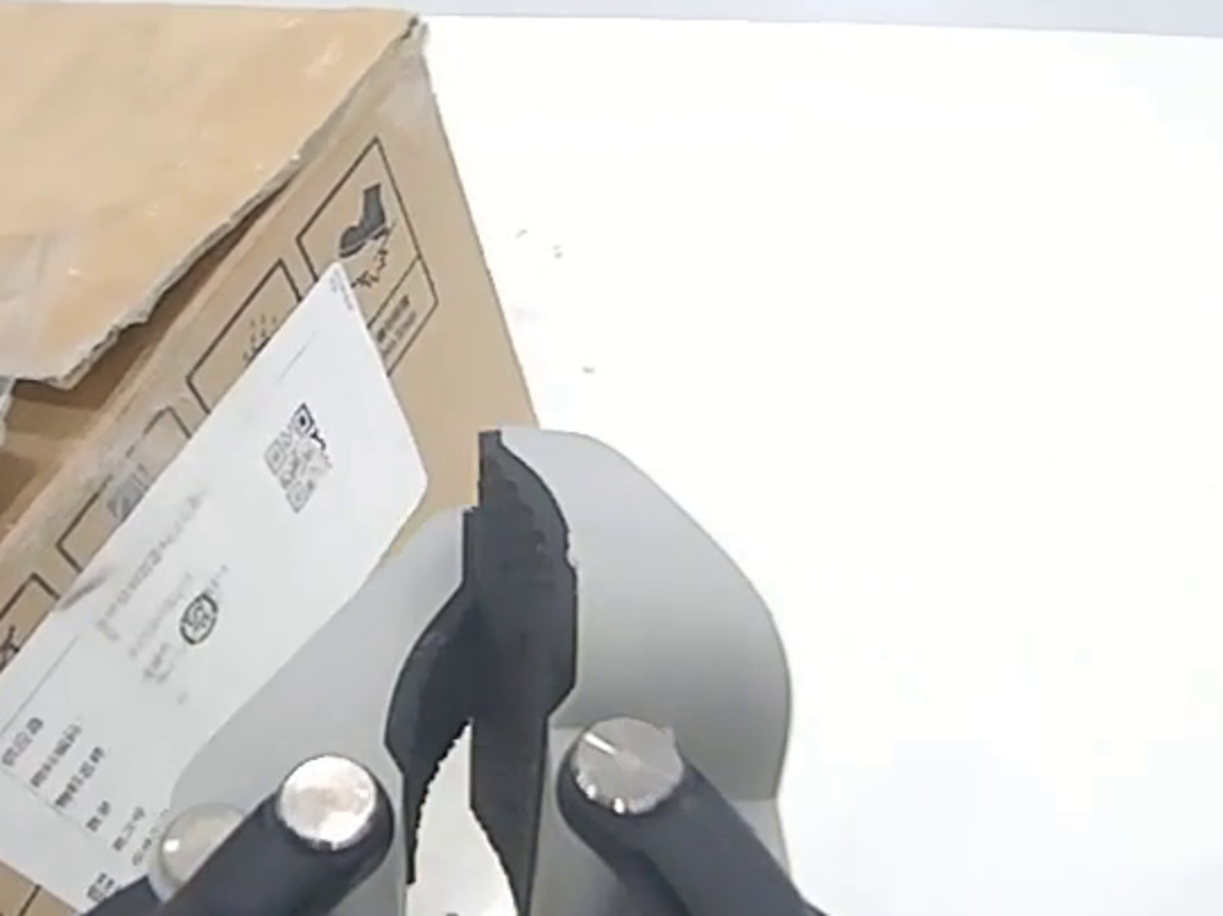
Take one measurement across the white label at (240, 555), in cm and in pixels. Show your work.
Physical size ≈ 12.5 cm
Edge pixels: (0, 859), (385, 373)
Apparent size = √((385 − 0)² + (859 − 373)²) = 620 px
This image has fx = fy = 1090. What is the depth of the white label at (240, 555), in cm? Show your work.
Distance from the camera = focal length × physical size / apparent size = 1090 × 12.5 / 620 = 22.0 cm
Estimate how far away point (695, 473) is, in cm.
34.3
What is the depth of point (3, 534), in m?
0.176
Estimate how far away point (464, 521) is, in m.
0.120
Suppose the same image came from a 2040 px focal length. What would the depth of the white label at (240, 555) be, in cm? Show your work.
Distance from the camera = focal length × physical size / apparent size = 2040 × 12.5 / 620 = 41.1 cm
